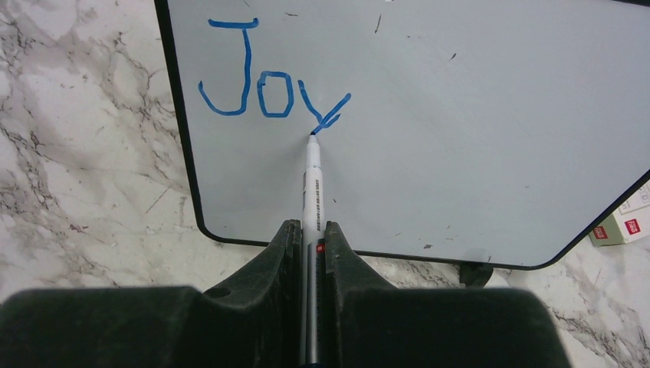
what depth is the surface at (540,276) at ~12.5 inches
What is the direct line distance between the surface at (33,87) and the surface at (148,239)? ~6.8 inches
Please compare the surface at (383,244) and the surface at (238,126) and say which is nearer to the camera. the surface at (238,126)
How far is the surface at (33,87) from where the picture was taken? ~11.6 inches
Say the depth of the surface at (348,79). ~6.7 inches
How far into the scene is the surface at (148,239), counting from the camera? ~11.1 inches
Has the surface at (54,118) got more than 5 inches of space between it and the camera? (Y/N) Y
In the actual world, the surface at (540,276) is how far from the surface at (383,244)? ~6.8 inches
